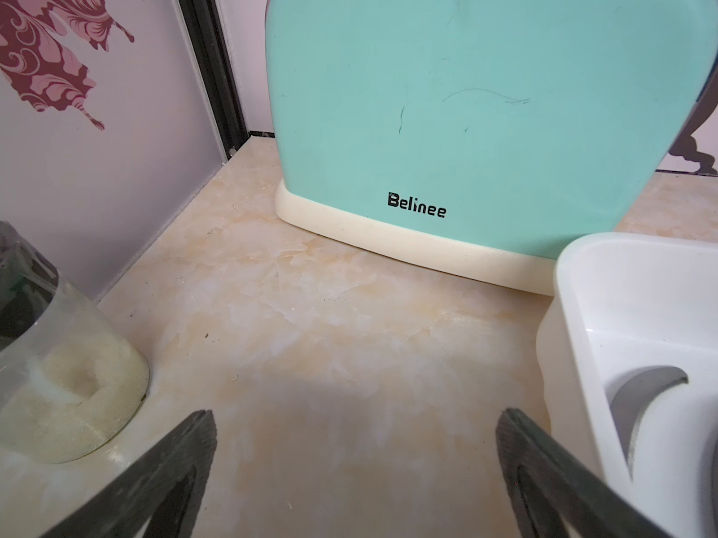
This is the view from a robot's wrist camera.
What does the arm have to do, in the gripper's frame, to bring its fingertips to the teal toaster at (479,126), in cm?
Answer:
right 7.1, then up 7.3, then forward 11.9
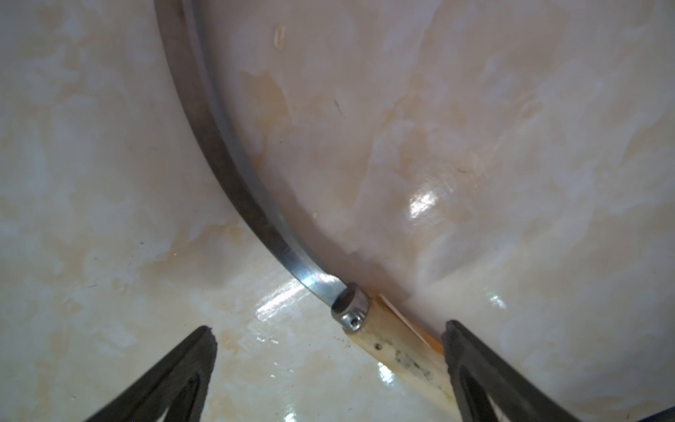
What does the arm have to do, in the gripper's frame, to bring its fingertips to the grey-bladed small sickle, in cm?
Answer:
left 5.0, then up 9.1, then forward 3.1
